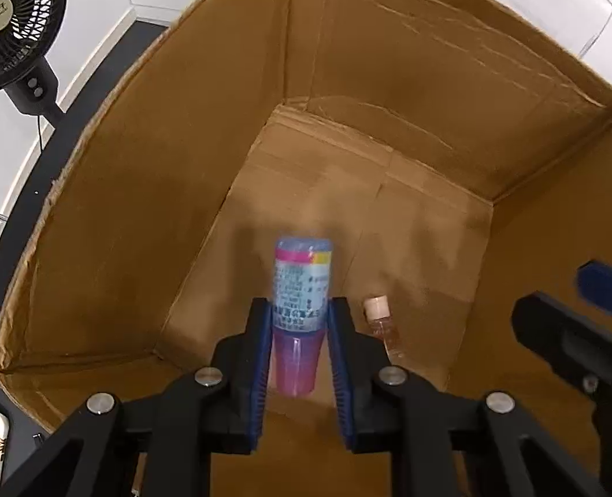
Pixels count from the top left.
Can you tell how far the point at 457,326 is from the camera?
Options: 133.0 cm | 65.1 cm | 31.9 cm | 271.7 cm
31.9 cm

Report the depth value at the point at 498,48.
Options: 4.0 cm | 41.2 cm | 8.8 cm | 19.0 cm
19.0 cm

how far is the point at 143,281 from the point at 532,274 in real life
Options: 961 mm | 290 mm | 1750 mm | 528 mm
290 mm

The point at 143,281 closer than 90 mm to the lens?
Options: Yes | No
No

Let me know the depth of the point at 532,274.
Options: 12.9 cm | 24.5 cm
24.5 cm

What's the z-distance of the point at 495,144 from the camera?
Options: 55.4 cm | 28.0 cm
28.0 cm

